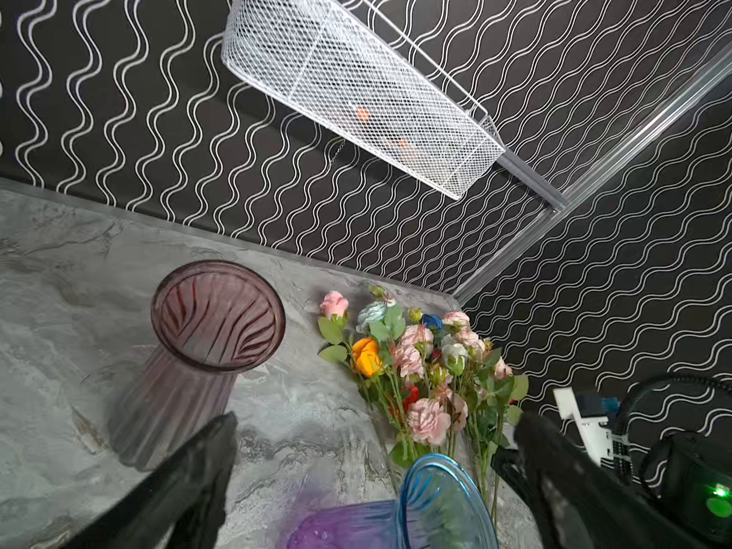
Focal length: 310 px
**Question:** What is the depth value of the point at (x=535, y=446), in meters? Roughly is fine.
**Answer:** 0.09

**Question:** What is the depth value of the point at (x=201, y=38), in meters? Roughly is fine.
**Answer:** 0.40

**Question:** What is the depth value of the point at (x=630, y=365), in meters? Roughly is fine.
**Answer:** 0.65

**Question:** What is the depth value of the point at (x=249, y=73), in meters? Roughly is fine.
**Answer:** 0.31

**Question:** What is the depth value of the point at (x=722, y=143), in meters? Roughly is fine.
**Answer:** 0.58

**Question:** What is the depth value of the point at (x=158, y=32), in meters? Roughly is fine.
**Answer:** 0.39

